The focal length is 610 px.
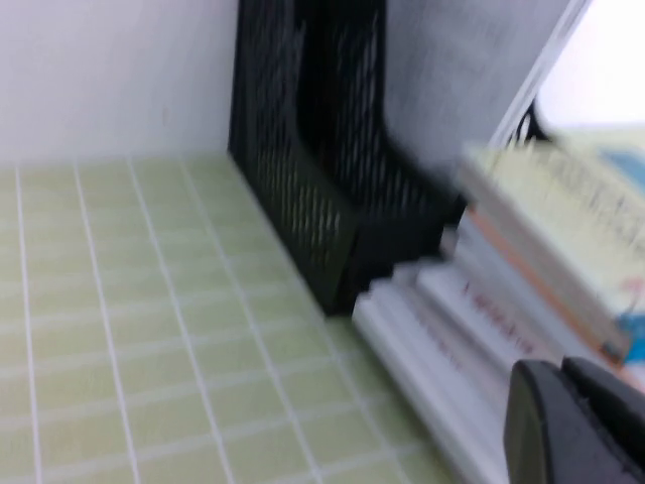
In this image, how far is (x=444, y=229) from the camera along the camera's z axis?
0.456 m

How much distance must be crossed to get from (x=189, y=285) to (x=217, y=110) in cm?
24.2

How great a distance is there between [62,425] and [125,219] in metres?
0.212

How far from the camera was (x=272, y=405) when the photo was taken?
1.323 feet

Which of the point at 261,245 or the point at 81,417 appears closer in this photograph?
the point at 81,417

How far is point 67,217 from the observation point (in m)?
0.525

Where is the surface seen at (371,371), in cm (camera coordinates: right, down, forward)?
(3.3, 8.9, 43.9)

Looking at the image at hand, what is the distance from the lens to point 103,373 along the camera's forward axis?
403 millimetres

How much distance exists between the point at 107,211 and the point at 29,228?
6.3 cm

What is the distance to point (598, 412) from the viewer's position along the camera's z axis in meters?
0.091

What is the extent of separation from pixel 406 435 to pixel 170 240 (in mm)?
254

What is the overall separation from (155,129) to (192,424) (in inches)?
13.95

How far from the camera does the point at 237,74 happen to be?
0.596 meters

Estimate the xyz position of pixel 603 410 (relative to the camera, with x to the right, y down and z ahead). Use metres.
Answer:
(0.041, 0.024, 0.092)

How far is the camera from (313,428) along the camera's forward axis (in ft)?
1.299

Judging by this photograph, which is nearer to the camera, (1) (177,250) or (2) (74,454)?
(2) (74,454)

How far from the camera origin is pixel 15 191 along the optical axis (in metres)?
0.543

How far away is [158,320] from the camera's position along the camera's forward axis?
0.449 m

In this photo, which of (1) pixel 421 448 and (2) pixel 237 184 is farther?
(2) pixel 237 184

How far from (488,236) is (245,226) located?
8.97 inches

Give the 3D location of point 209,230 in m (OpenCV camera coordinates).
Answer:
(-0.102, -0.016, 0.540)
